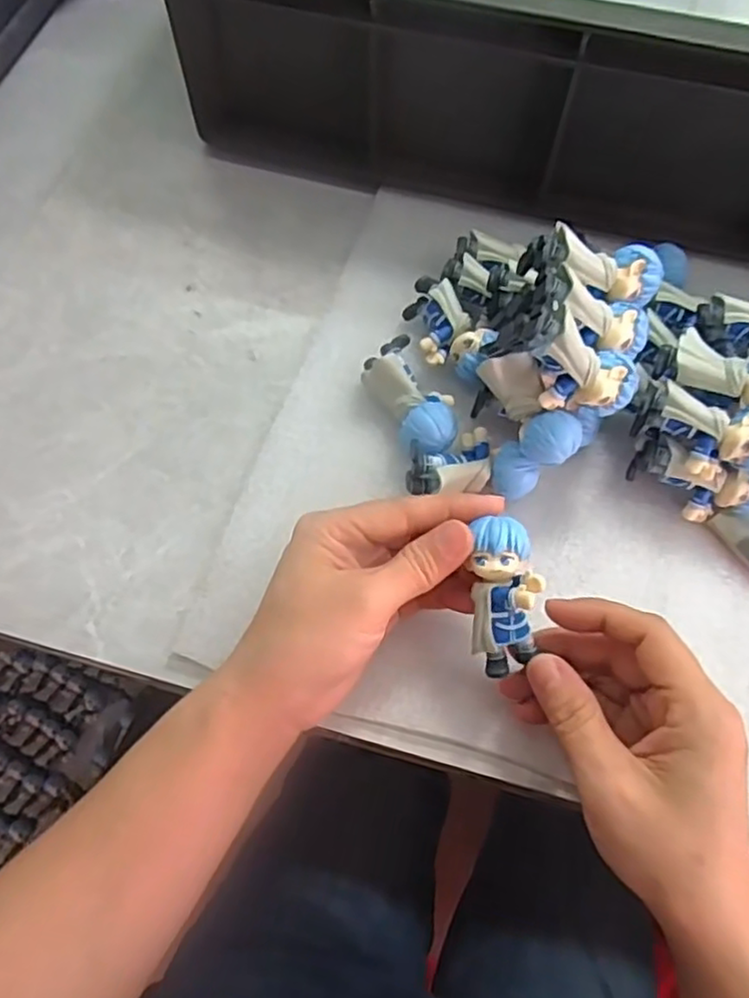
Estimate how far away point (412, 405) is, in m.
0.340
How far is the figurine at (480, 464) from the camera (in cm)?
33.7
